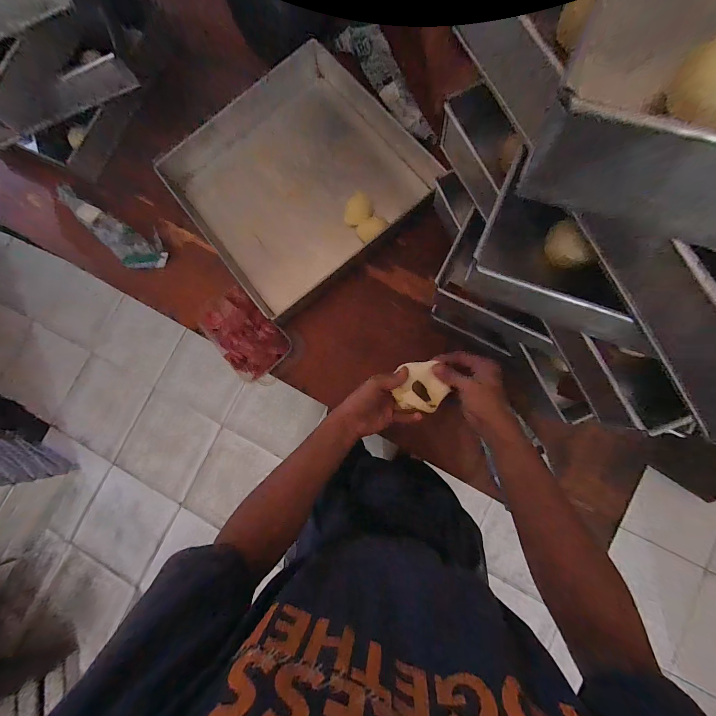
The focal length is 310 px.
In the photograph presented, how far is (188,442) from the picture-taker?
1.51 metres

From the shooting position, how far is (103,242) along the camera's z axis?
2.172ft

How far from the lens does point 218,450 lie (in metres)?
1.45

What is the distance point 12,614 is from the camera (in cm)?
143.8

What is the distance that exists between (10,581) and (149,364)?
115.4cm

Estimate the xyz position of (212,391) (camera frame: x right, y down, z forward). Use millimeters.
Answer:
(-708, 162, 1502)

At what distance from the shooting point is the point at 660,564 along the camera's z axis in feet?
4.01

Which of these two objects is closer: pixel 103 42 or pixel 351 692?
pixel 351 692

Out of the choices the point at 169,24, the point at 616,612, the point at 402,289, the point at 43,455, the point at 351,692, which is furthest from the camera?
the point at 43,455

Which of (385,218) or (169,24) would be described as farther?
(169,24)

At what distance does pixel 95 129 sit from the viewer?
2.198 feet

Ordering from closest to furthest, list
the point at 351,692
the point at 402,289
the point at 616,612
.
1. the point at 351,692
2. the point at 616,612
3. the point at 402,289

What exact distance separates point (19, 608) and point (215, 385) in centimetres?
138.1

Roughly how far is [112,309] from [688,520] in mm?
2772

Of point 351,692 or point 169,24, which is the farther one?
point 169,24

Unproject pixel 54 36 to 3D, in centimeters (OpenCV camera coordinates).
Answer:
(-54.9, -58.2, 55.8)

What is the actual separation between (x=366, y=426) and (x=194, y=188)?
0.62 metres

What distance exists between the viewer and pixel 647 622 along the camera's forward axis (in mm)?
1228

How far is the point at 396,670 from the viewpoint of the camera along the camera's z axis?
0.22 metres

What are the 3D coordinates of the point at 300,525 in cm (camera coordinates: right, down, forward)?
(-7.1, 20.9, 38.3)

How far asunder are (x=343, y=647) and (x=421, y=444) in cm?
41.1

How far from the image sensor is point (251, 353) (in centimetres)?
57.5

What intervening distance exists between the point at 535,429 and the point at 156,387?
166.0cm
